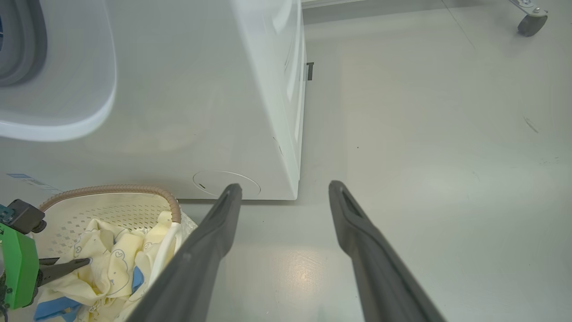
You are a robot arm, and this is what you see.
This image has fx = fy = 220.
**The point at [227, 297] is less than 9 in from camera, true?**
No

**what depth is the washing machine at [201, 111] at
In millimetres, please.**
The washing machine at [201, 111] sits about 209 mm away.

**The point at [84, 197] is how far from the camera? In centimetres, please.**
34.2 cm, roughly.

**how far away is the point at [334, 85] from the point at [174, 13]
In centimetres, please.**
48.6 cm or so.

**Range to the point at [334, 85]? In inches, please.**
Approximately 22.4 in.

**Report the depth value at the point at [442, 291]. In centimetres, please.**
29.4 cm.

